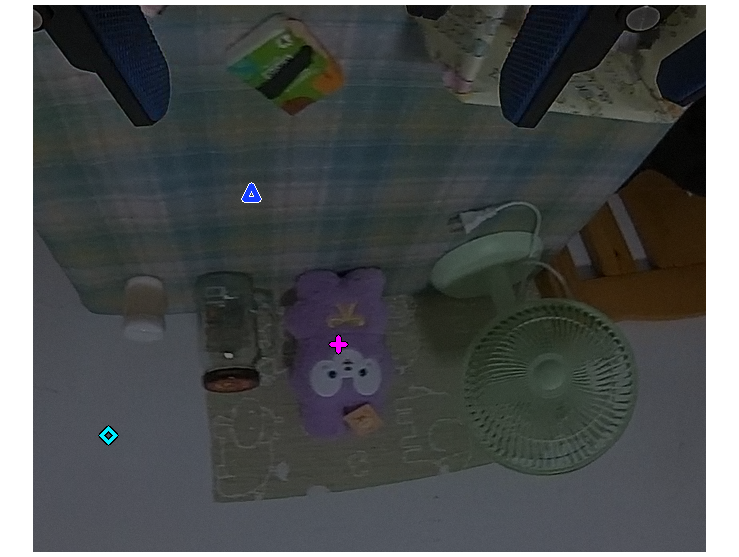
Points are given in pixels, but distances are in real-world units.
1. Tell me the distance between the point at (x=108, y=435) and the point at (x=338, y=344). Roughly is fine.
Approx. 347 millimeters.
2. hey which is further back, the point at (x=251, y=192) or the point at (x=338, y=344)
The point at (x=338, y=344).
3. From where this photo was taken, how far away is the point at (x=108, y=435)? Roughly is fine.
Approx. 586 millimeters.
